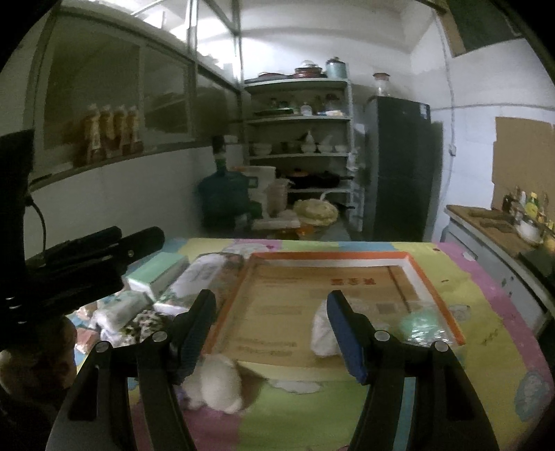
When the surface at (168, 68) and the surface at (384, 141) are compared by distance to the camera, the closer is the surface at (168, 68).
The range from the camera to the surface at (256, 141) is 2.06 m.
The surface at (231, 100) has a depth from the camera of 1.78 m.
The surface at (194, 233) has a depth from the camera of 1.04 m.
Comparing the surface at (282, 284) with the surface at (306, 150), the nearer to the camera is the surface at (282, 284).
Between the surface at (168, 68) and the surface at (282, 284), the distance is 1.21 m.
